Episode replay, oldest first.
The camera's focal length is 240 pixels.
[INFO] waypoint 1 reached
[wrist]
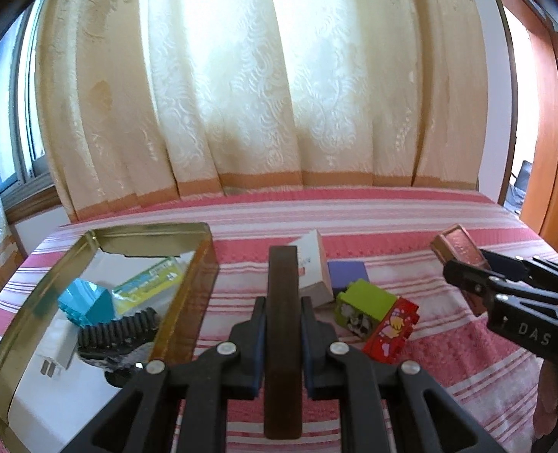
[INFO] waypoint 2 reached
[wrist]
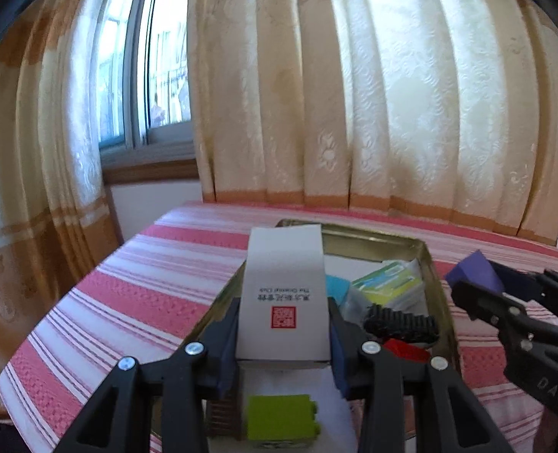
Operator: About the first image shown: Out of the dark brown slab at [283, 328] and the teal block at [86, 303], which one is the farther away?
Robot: That would be the teal block.
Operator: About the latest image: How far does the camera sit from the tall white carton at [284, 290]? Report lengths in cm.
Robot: I'd estimate 10.5 centimeters.
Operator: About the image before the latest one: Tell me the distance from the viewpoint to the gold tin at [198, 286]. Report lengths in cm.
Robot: 18.3 centimeters, roughly.
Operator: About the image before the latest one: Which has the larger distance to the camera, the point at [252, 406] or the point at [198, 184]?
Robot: The more distant is the point at [198, 184].
